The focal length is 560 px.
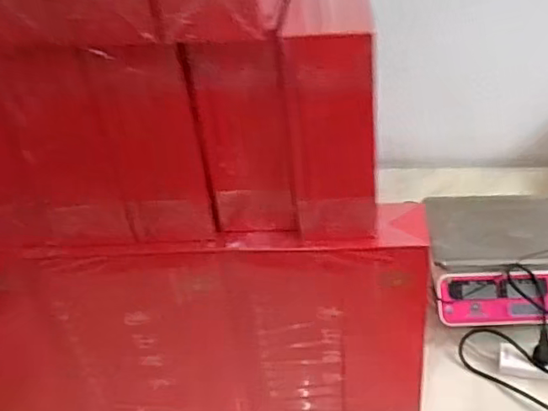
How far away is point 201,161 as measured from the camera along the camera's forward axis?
645 millimetres

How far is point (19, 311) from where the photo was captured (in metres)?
0.861

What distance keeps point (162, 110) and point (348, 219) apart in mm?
230

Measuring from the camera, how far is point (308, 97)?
1.871ft

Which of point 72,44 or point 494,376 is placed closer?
point 72,44

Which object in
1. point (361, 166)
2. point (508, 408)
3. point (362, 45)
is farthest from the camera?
point (508, 408)

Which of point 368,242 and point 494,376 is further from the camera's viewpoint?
point 494,376

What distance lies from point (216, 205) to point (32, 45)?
0.241 meters

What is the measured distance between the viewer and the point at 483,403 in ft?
2.781

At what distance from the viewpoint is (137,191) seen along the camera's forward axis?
2.201ft

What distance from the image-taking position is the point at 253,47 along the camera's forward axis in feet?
1.759

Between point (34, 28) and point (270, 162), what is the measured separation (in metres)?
0.256

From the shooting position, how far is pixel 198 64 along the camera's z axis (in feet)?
1.868

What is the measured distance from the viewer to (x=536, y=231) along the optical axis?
3.531 ft

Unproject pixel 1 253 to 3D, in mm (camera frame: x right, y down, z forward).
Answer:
(-353, 64, 808)

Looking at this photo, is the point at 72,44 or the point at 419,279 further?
the point at 419,279

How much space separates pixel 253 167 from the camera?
640mm

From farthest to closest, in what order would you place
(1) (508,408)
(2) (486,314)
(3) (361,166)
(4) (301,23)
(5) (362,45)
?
(4) (301,23) → (2) (486,314) → (1) (508,408) → (3) (361,166) → (5) (362,45)

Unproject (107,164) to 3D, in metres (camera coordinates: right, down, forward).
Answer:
(-0.179, -0.045, 0.656)

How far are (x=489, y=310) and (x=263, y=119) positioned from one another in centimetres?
56.8

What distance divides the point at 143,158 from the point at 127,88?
0.087m

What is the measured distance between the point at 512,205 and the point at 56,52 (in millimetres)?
887

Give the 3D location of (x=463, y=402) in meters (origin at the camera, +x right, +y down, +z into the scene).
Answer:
(0.302, 0.313, 0.859)
